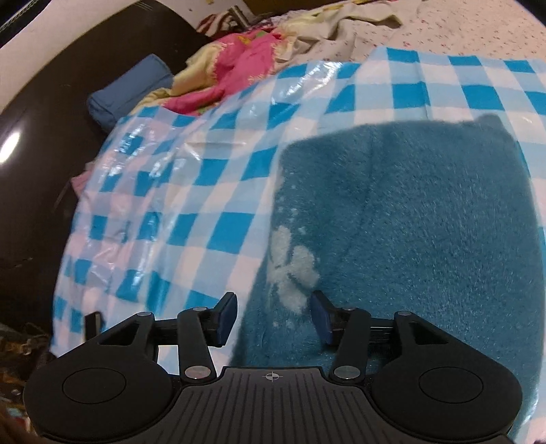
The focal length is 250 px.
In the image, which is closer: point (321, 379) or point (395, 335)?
point (321, 379)

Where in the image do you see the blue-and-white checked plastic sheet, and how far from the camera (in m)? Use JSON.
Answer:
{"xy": [211, 191], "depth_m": 0.394}

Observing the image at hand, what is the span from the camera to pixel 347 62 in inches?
14.62

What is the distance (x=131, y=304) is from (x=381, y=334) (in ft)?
1.280

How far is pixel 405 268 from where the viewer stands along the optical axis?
0.135 meters

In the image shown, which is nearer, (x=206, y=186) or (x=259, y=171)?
(x=259, y=171)

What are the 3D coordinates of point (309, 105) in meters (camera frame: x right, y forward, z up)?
(0.055, 0.370, 0.212)

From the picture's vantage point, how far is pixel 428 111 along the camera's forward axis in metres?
0.253

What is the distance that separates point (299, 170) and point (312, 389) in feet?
0.557

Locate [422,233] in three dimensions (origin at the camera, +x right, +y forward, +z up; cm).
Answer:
(8.8, 13.4, 0.2)

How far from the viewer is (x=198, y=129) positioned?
45.1 cm

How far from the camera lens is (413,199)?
145 millimetres

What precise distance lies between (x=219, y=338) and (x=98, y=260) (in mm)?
504

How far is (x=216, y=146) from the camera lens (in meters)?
0.425

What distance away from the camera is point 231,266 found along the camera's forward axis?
0.953 ft

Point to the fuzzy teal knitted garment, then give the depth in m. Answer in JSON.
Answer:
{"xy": [426, 222], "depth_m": 0.134}

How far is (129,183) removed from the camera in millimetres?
491

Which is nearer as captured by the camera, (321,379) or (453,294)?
(321,379)

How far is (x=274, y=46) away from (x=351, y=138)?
2.127 ft
